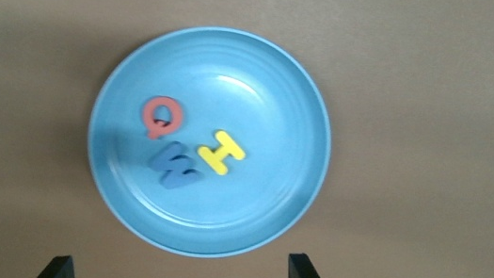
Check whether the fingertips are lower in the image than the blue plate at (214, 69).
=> Yes.
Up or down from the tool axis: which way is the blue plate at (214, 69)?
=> Up.
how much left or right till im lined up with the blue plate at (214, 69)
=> Right: 19 mm.
